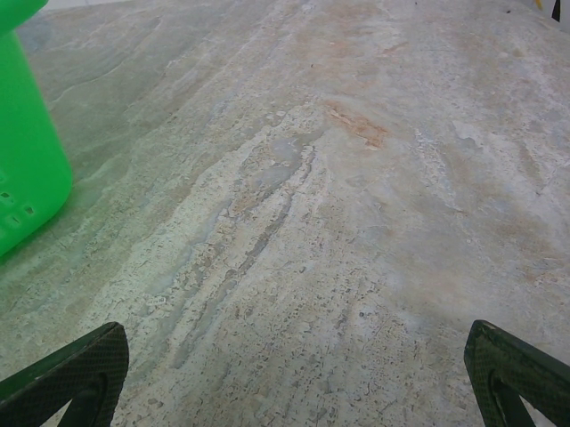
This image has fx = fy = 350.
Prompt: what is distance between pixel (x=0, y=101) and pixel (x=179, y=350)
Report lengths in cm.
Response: Roughly 11.7 centimeters.

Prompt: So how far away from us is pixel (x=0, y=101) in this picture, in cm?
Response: Roughly 13.3 centimeters.

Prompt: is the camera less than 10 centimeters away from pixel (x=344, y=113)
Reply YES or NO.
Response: NO.

